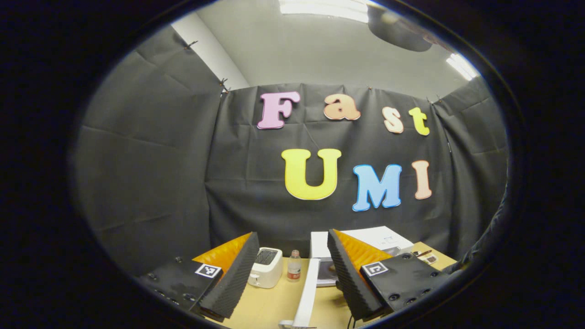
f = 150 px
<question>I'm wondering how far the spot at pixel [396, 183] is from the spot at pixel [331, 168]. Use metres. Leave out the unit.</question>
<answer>0.475</answer>
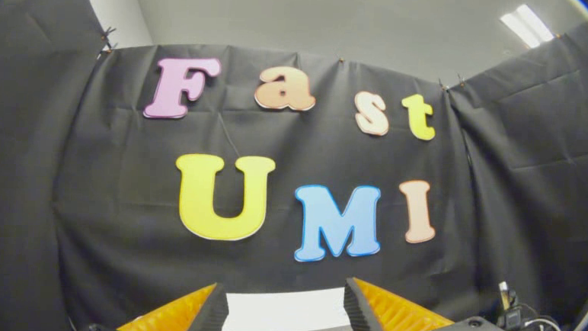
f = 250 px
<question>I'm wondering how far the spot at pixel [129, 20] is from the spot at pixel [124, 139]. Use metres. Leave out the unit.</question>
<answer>2.020</answer>
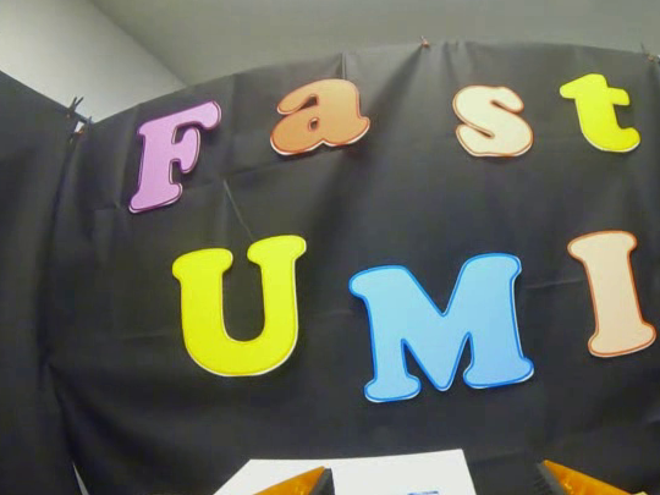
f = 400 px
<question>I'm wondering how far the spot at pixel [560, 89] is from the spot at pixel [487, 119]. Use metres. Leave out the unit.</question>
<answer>0.248</answer>
